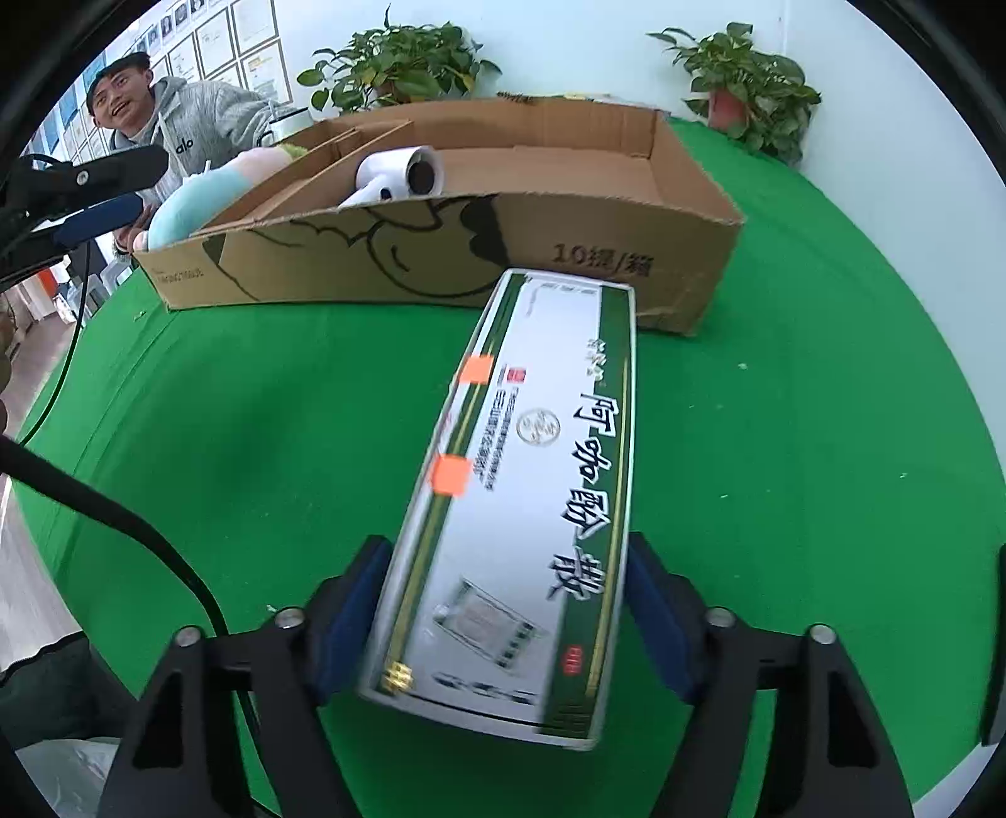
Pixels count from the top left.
Operator: How far does the camera sit from the cardboard box @ (494,632)? No need to be exact.
Robot: Approximately 88 millimetres
Operator: I'm curious how wide the cardboard box @ (494,632) is. No need to be exact.
Robot: Approximately 62 millimetres
